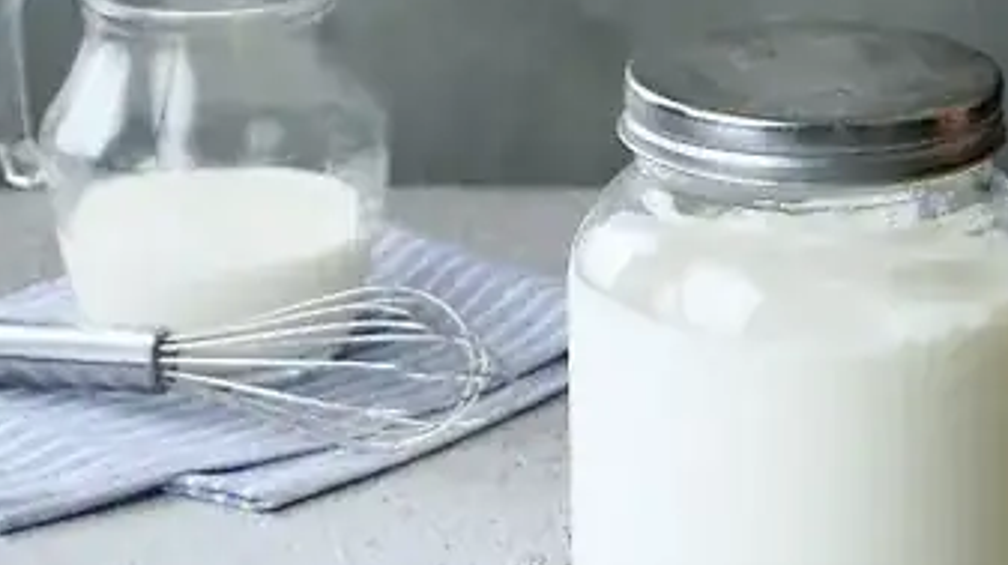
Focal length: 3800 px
[INFO] length estimate for the white milk in jar at pixel (210, 246): 0.093m
[INFO] true length of the metal lid on jar at pixel (815, 103): 0.087m
[INFO] the white milk in jar at pixel (210, 246) z-depth: 1.155m
